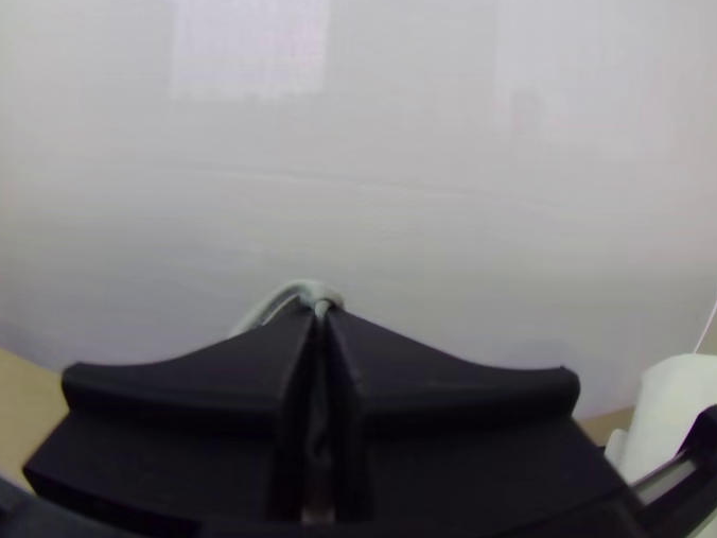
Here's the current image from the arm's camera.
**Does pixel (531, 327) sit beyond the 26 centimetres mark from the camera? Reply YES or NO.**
YES

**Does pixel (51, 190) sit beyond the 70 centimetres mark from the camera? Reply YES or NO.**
NO

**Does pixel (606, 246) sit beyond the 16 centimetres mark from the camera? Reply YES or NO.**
YES

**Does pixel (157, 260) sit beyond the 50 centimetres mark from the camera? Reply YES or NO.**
NO

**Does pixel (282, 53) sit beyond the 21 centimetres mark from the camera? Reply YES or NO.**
YES

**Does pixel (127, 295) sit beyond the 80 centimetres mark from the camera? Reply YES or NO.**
NO

